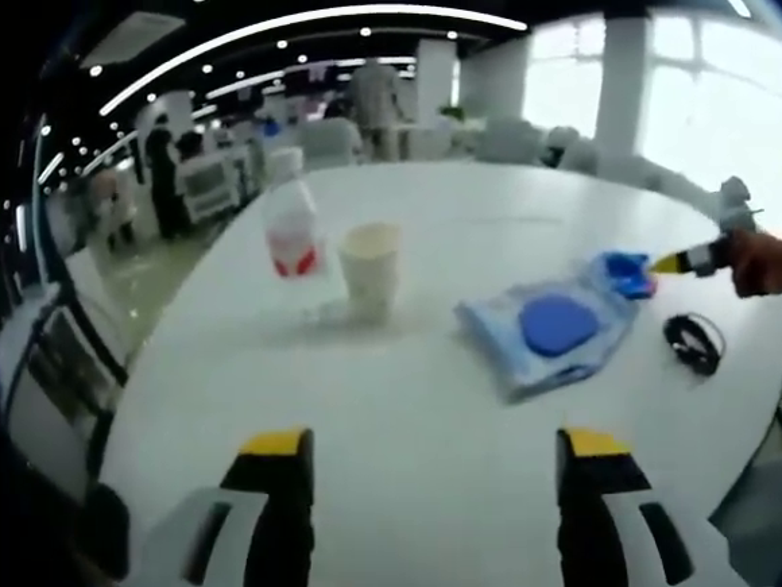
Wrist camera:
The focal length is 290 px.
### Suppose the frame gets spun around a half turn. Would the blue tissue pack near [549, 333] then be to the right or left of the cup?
left

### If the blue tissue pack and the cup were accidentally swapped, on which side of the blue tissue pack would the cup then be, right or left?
right

